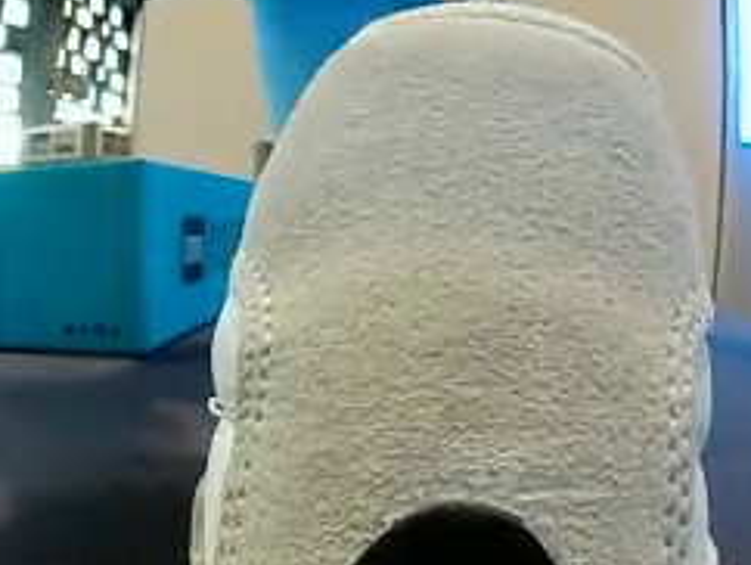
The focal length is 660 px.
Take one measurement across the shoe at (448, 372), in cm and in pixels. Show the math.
True size ≈ 6.9 cm
Edges: (212, 359), (708, 388)
Size in the image = √((708 − 212)² + (388 − 359)²) = 497 px
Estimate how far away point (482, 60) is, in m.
0.088
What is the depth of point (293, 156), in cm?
8.9
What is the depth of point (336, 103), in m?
0.089
